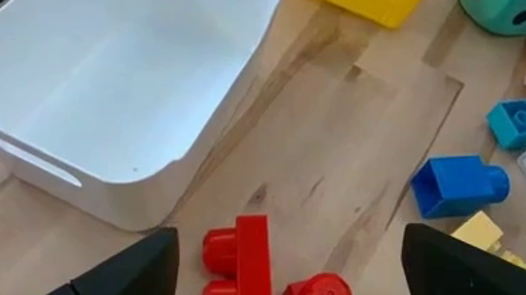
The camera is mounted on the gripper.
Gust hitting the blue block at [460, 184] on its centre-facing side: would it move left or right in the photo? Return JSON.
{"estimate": "right"}

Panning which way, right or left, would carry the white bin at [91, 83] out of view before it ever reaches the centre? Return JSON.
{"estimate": "right"}

